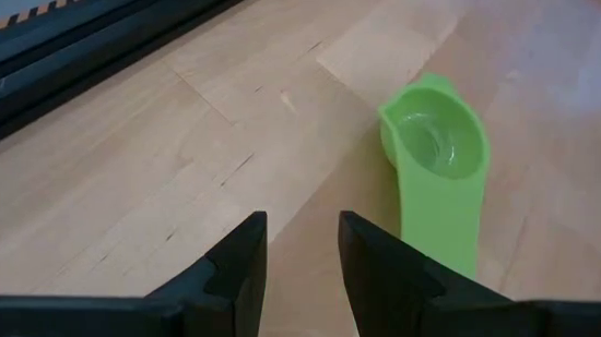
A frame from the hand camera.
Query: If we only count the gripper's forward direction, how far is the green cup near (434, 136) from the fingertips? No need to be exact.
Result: 0.08 m.
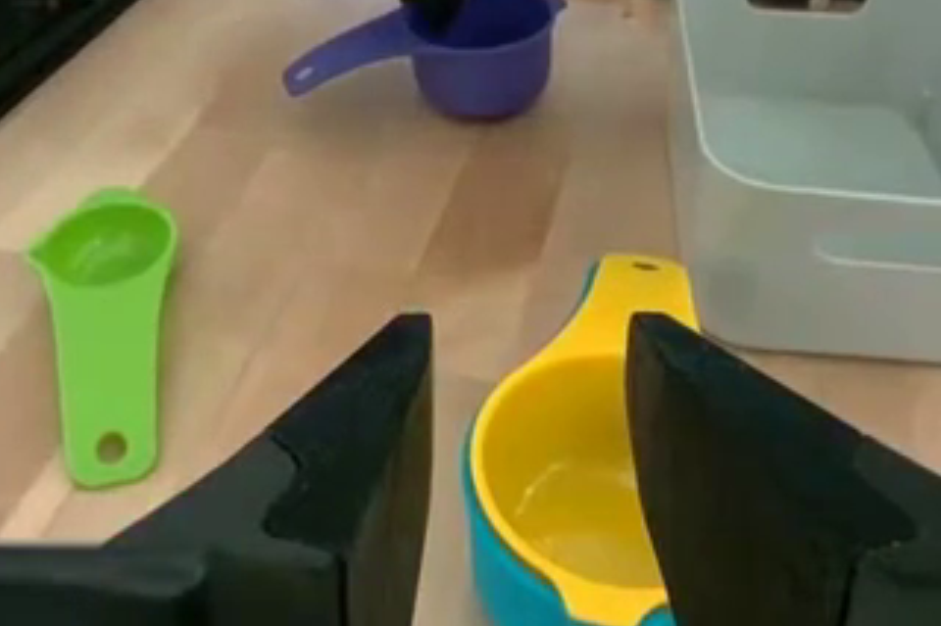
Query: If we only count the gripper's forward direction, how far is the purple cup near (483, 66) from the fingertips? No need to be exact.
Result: 0.36 m.
